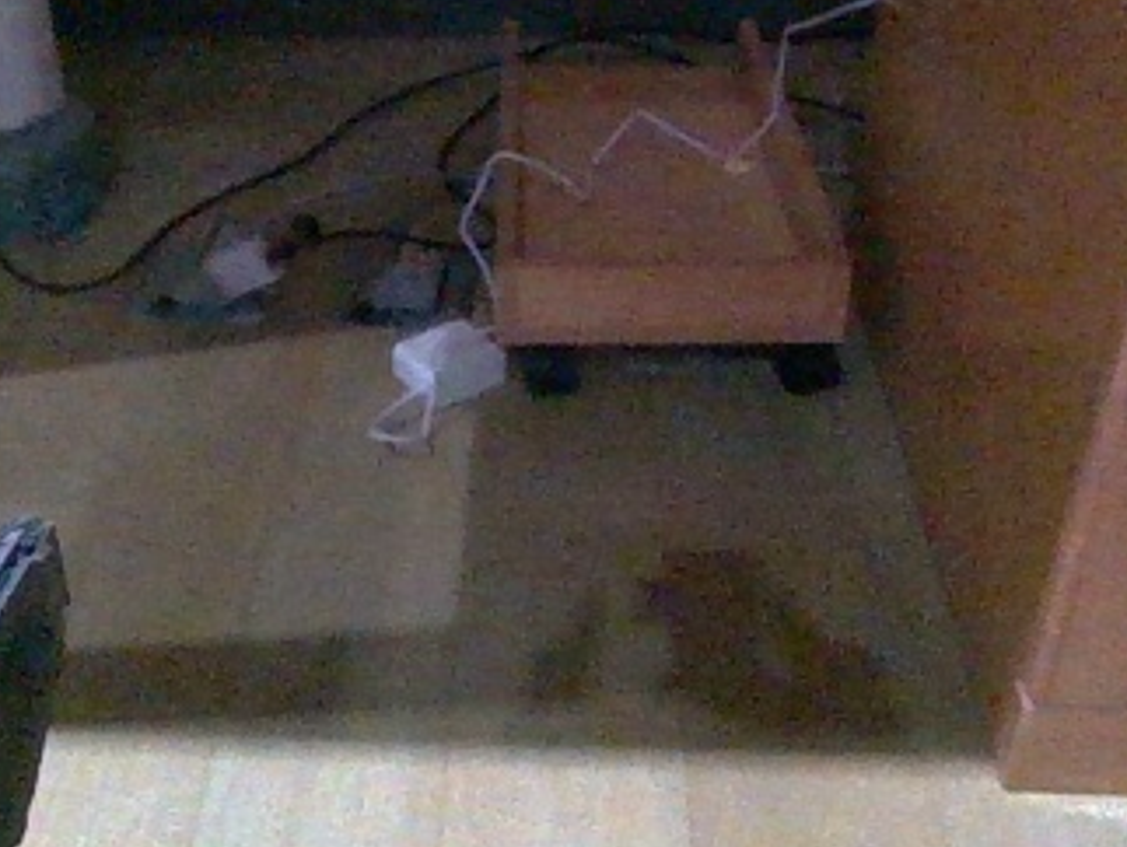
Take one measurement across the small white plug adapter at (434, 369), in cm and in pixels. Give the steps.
Physical size ~ 7.5 cm
Endpoints: (400, 384), (494, 346)
Apparent size = sqrt((494 - 400)**2 + (384 - 346)**2) = 101 px
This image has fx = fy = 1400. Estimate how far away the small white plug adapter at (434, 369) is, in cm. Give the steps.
Distance from the camera = focal length * physical size / apparent size = 1400 * 7.5 / 101 = 104.0 cm
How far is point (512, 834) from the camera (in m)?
0.706
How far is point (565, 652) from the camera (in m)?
0.812
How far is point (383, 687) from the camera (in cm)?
79.0
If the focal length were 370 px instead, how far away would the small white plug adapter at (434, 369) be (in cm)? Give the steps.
Distance from the camera = focal length * physical size / apparent size = 370 * 7.5 / 101 = 27.5 cm
